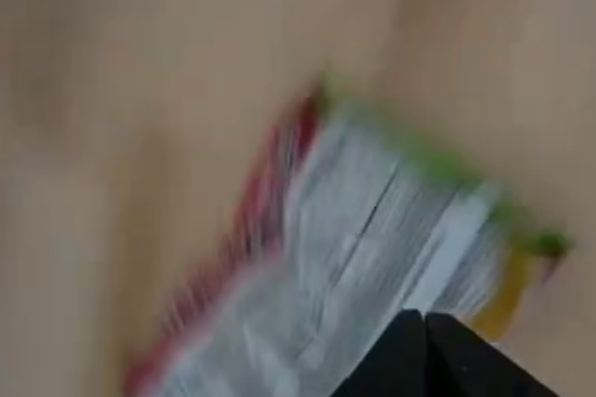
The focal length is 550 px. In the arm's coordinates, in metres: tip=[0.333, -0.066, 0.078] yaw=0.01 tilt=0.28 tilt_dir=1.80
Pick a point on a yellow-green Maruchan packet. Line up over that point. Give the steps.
Yellow-green Maruchan packet: at (378, 232)
Going straight down, the gripper lands at: (424, 278)
Error right in the picture: about -0.017 m
Error up in the picture: about 0.017 m
Picture right, in the arm's axes = (cos(yaw), sin(yaw)) = (cos(0.01), sin(0.01)) = (1.000, 0.010)
Picture up, in the arm's axes = (-sin(yaw), cos(yaw)) = (-0.010, 1.000)
Move = error right * picture right + error up * picture up = -0.017 * (1.000, 0.010) + 0.017 * (-0.010, 1.000) = (-0.017, 0.017) m
Goal = tip + move = (0.333, -0.066) + (-0.017, 0.017) = (0.316, -0.049) m
Length of the move = sqrt((-0.017)^2 + 0.017^2) = 0.024 m
Lined up before the move (within 0.02 m)? 0.024 >= 0.02, so no
